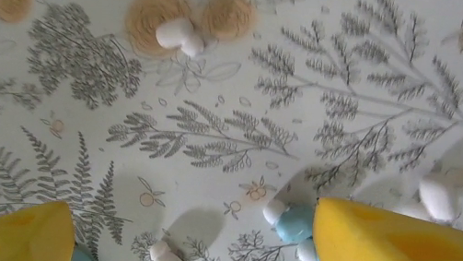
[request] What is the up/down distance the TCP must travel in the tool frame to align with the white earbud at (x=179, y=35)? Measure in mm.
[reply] 11 up
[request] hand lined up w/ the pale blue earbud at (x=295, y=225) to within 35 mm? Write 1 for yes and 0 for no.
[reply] 0
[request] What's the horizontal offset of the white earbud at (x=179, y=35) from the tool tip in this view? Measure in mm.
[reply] 5 to the left
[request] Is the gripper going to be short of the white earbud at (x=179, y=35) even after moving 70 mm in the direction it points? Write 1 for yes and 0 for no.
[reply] 1
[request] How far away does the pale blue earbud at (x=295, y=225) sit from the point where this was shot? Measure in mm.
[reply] 176
